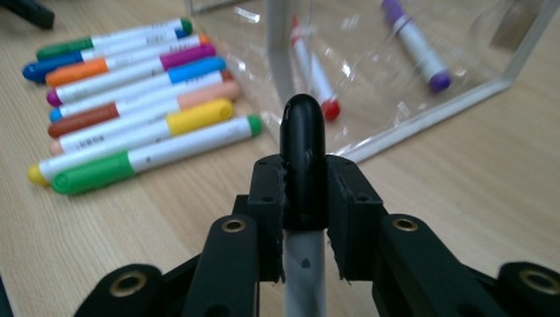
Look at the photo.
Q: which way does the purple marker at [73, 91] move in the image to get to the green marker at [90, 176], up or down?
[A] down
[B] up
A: [A] down
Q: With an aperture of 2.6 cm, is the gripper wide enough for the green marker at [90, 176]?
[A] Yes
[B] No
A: [A] Yes
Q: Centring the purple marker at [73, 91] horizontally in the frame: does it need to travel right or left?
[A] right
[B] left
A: [A] right
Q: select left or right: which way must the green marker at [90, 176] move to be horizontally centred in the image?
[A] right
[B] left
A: [A] right
